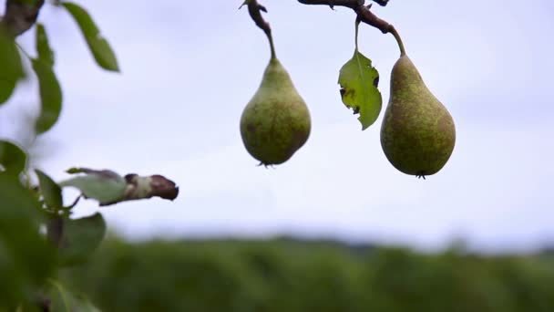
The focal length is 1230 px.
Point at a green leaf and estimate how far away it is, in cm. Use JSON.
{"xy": [361, 88], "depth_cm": 98.9}
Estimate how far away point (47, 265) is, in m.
0.598
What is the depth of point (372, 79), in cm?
99.2
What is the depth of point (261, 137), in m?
0.974
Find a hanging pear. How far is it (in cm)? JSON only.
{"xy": [415, 124], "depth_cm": 97.0}
